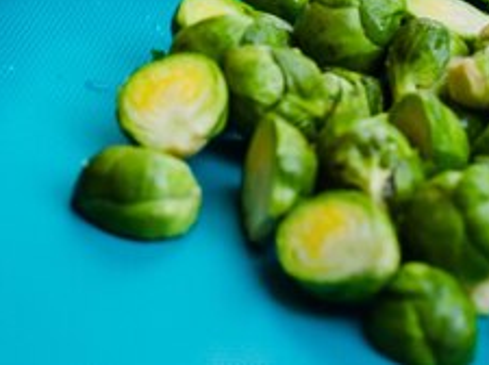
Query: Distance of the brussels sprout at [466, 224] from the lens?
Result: 58cm.
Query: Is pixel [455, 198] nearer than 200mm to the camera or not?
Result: No.
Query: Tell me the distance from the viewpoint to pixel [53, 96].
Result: 64cm.
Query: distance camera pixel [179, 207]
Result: 60cm.
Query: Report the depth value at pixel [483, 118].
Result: 64cm.
